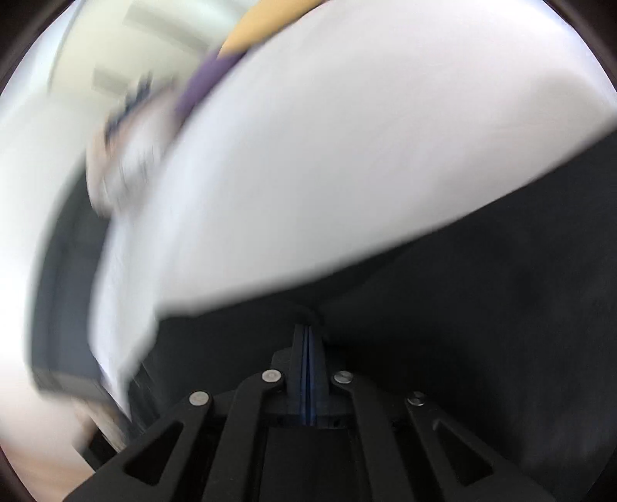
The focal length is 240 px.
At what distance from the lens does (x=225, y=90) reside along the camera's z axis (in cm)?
58.8

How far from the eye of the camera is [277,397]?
0.07 meters

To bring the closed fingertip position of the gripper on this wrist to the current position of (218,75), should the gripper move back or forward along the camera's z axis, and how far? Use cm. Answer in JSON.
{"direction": "forward", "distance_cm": 52.3}

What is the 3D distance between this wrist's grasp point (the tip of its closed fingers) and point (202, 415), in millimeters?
79

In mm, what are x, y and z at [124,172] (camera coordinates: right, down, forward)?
(-829, -429, 773)

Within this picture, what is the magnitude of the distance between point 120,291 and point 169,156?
0.75m

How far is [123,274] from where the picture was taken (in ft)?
3.40

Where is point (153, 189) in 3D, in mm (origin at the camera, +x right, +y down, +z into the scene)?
(-732, -368, 916)

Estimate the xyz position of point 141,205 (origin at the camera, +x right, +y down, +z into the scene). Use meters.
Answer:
(-0.897, -0.331, 1.027)

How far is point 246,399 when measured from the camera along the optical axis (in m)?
0.07

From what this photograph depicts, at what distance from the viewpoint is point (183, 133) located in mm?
892

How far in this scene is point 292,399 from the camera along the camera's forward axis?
72 millimetres

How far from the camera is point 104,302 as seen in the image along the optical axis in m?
0.97

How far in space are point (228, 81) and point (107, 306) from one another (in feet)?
4.15

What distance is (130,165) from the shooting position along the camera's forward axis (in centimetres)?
75.3

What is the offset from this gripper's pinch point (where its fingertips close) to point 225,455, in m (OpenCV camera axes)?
(-0.022, 0.011, -0.086)

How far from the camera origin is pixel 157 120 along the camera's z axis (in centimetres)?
78.7

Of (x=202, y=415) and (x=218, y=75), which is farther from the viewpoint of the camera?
(x=218, y=75)

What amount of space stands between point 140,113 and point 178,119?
213 mm

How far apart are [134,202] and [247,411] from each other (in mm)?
1365

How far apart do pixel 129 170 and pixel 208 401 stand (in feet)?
3.72

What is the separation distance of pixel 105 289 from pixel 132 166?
29.69 inches
